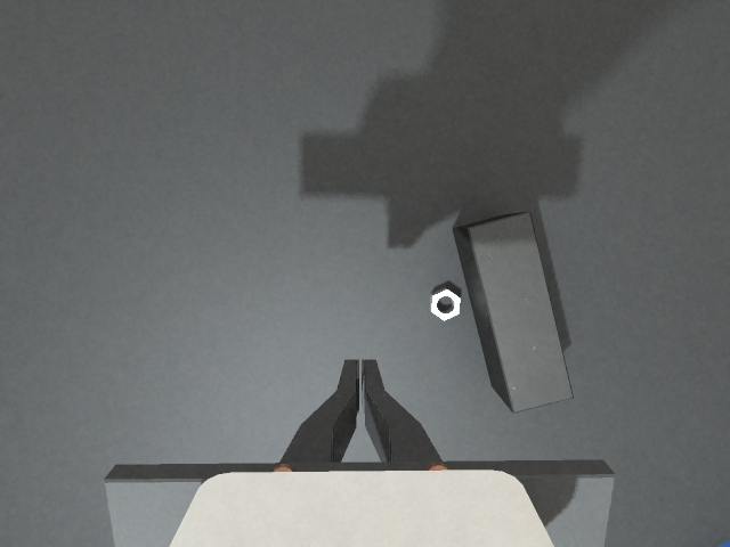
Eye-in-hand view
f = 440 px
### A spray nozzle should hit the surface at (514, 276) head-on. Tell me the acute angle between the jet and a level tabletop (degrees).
90 degrees.

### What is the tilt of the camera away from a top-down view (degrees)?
5 degrees.

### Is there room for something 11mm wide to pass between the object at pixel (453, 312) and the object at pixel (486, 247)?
No.

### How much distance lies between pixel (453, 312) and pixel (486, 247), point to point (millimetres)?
52mm.

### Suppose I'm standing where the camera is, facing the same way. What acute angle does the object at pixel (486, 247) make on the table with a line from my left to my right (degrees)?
75 degrees.

